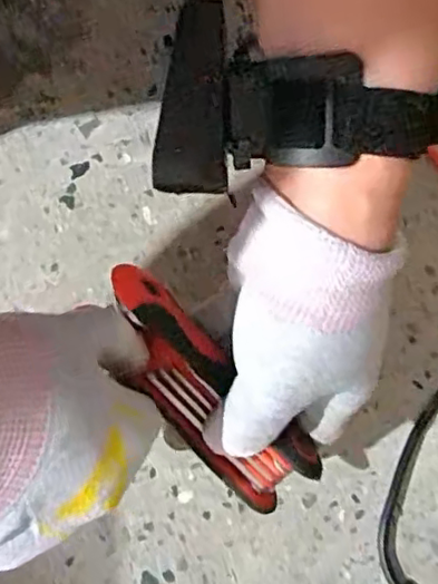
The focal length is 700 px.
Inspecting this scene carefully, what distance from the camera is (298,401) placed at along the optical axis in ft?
0.860

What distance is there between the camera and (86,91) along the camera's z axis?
16.40 inches

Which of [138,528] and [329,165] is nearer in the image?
[329,165]

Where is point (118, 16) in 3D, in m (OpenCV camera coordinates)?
(-0.063, -0.172, 0.430)

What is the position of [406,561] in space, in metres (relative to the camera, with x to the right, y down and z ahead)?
(0.095, 0.137, 0.364)

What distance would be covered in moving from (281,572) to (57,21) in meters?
0.346

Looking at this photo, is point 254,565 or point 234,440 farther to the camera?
point 254,565

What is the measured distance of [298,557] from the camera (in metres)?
0.362

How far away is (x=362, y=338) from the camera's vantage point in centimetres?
25.5

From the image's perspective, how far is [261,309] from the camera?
0.842 feet

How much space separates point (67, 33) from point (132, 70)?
0.159 ft

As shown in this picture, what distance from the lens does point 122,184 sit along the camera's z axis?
1.327 ft

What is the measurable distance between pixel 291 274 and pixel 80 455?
3.72 inches

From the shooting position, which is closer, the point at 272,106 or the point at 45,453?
the point at 45,453

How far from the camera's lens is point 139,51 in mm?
425

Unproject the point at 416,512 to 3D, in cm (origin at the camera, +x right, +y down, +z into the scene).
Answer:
(10.2, 11.4, 37.0)

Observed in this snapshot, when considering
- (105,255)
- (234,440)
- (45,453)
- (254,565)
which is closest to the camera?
(45,453)

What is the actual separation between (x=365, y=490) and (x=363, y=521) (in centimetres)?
1.5

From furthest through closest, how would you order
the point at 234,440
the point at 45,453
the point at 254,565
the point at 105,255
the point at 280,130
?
the point at 105,255
the point at 254,565
the point at 234,440
the point at 280,130
the point at 45,453

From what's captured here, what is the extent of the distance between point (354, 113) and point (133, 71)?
0.230 metres

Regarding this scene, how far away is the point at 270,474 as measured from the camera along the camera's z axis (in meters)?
0.308

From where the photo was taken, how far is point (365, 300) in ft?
0.806

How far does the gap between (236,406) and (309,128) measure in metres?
0.106
